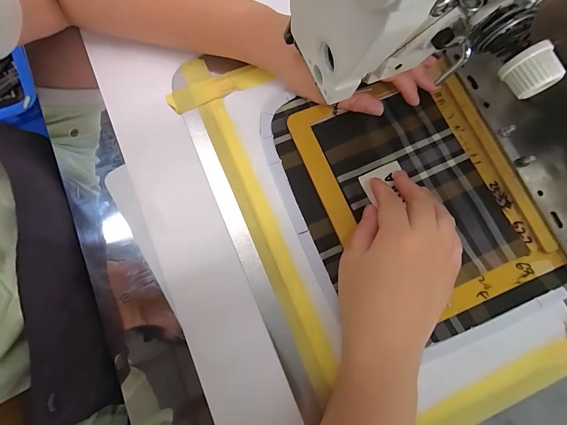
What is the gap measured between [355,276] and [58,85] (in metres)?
0.352

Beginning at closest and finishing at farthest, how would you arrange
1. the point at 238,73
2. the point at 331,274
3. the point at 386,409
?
the point at 386,409, the point at 331,274, the point at 238,73

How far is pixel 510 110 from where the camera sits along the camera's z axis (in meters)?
0.270

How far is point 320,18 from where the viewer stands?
0.151m

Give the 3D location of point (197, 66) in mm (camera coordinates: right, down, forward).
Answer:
(-85, -143, 279)

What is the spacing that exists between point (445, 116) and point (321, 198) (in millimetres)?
145

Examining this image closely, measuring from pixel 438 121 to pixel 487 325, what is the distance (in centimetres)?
18.4

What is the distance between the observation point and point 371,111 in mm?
267

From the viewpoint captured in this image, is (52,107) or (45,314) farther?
(52,107)

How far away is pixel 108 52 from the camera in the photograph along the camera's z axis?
276 mm

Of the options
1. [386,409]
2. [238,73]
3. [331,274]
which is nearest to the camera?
[386,409]

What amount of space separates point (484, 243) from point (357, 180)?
12.2 cm

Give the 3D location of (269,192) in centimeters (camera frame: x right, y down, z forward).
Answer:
(-1.3, -1.8, 25.9)

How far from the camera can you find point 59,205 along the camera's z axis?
0.775ft

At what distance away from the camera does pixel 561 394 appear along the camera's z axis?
24.3cm

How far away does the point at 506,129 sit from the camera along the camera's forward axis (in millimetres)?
258

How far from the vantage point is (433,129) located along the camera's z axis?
277 millimetres

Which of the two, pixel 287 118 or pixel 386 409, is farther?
pixel 287 118

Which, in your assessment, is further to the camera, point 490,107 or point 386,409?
point 490,107

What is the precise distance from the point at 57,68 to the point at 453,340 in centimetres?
45.3

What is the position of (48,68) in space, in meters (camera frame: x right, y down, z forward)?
(-0.241, -0.147, 0.285)

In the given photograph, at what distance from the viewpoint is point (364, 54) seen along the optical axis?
0.432 feet

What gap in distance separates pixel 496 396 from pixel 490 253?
0.113m
